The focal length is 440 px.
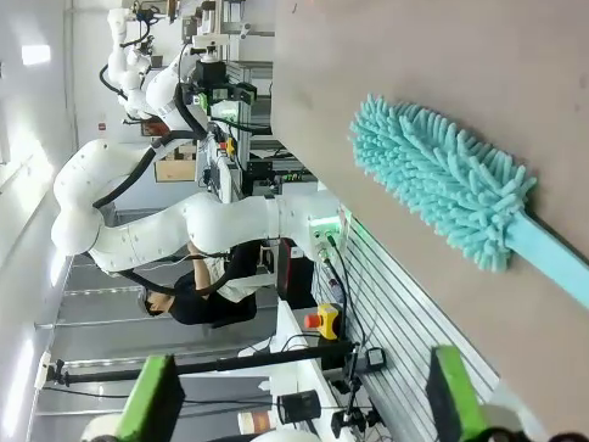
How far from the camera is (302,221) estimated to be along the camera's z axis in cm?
109.8

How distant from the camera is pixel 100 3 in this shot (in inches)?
209.15

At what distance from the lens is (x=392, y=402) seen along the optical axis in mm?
894

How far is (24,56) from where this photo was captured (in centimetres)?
375.3

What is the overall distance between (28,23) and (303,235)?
4462 millimetres

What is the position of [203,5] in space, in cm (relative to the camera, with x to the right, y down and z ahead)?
(-49.4, -120.2, 222.2)

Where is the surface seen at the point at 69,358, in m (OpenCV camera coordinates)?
(-2.243, 1.347, 3.861)

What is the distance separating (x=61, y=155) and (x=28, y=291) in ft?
7.253

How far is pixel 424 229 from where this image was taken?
1.750ft

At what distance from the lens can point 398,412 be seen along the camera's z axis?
867mm

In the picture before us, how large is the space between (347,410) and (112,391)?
11.571 ft

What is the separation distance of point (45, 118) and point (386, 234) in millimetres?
5117

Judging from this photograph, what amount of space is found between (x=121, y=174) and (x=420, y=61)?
82.1 centimetres

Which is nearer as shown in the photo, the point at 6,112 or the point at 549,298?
the point at 549,298

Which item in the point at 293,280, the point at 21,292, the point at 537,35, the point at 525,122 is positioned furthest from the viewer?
the point at 21,292

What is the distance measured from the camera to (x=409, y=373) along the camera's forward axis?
0.833 meters

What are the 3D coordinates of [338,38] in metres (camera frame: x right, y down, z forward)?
(0.079, -0.324, 0.735)

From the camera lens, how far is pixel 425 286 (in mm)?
533

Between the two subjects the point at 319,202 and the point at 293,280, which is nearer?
the point at 319,202

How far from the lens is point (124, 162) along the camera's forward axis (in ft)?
3.490

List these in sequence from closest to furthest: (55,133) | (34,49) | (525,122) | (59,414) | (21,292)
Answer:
(525,122)
(59,414)
(21,292)
(34,49)
(55,133)

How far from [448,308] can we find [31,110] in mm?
4807

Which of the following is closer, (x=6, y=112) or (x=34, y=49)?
(x=6, y=112)
